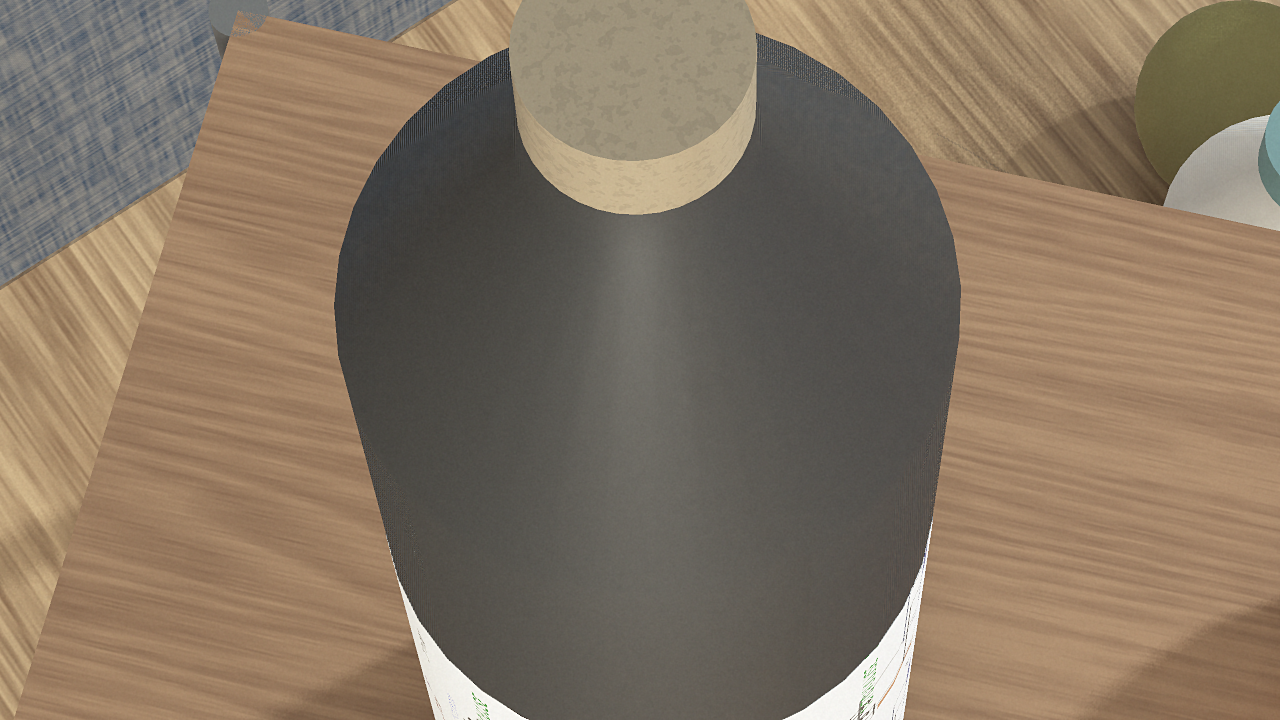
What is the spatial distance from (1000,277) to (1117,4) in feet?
1.04

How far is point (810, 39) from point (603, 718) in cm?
52.8

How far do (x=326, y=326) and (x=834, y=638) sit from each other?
0.24 m

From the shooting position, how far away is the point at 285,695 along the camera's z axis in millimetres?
748

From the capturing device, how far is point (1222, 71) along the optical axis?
1004 millimetres

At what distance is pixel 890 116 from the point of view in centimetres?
106.4

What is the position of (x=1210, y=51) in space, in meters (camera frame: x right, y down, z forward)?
(0.153, -0.083, 1.008)

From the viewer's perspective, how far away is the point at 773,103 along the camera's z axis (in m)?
0.48

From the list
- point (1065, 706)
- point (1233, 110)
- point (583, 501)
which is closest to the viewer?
point (583, 501)

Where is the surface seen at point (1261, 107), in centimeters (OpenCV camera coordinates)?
(16.6, -6.7, 100.2)

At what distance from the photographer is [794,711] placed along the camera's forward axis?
583 millimetres

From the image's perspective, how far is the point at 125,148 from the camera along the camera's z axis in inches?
52.37

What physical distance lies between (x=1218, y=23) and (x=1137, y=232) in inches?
9.71

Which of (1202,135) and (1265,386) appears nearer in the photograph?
(1265,386)

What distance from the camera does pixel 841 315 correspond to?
19.52 inches

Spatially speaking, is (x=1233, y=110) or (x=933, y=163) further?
(x=1233, y=110)

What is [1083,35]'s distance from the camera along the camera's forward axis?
107.2cm
